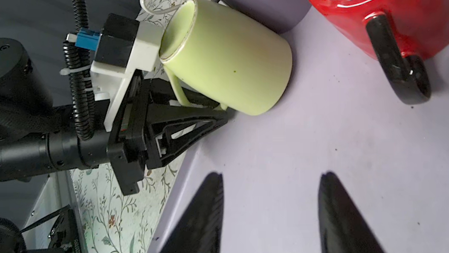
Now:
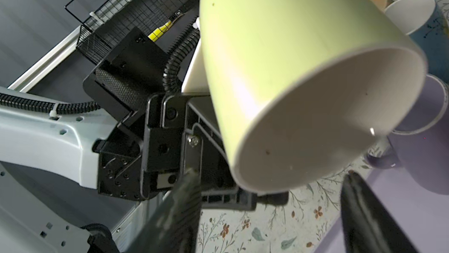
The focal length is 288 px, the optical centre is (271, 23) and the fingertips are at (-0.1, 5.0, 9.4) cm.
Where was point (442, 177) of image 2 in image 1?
[270, 18]
